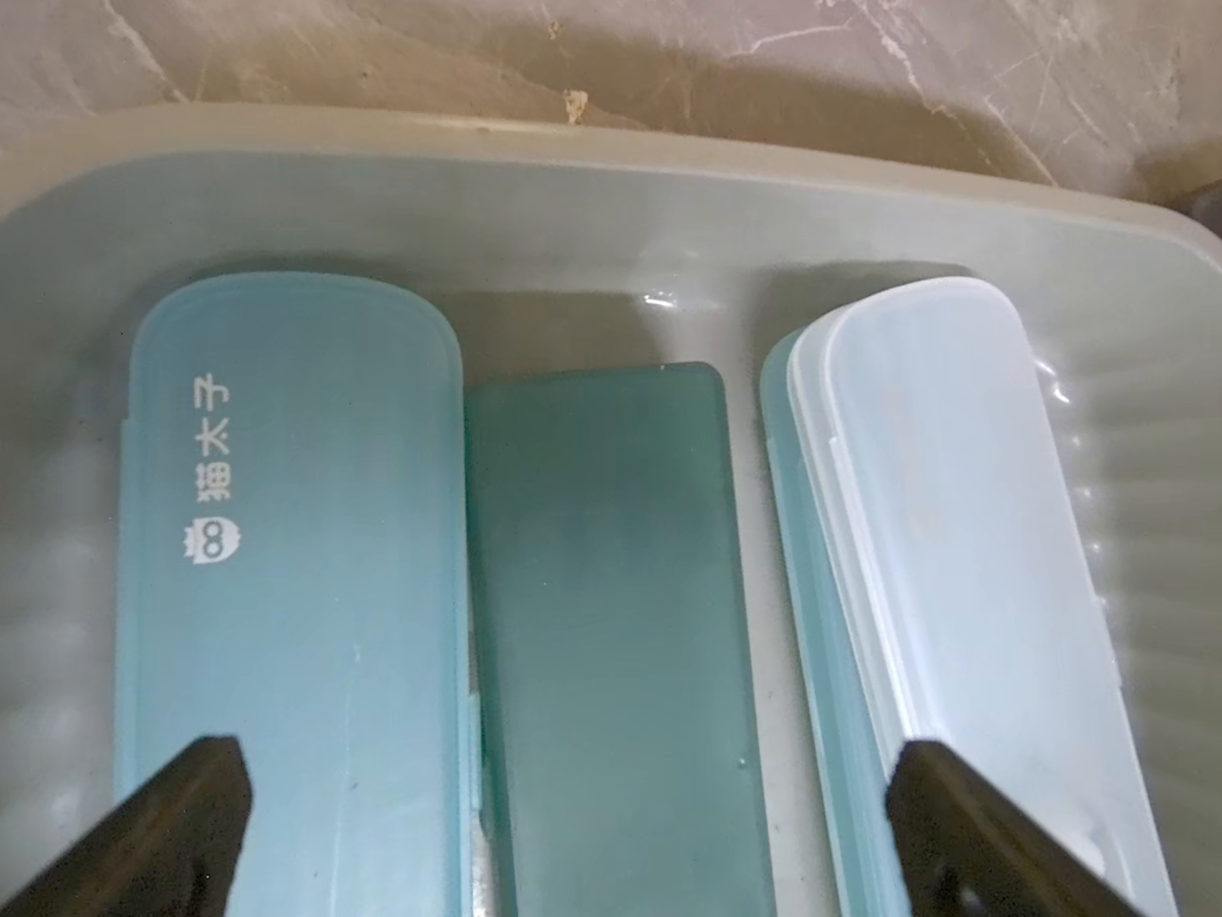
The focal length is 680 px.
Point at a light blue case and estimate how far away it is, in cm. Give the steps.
Location: (296, 556)
Opposite edges: (116, 646), (466, 646)
Apparent size = 466 - 116 = 350 px
Physical size ~ 7.5 cm
Distance = focal length * physical size / apparent size = 680 * 7.5 / 350 = 14.6 cm
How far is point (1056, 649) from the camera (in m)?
0.200
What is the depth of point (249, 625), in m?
0.149
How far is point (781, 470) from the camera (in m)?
0.204
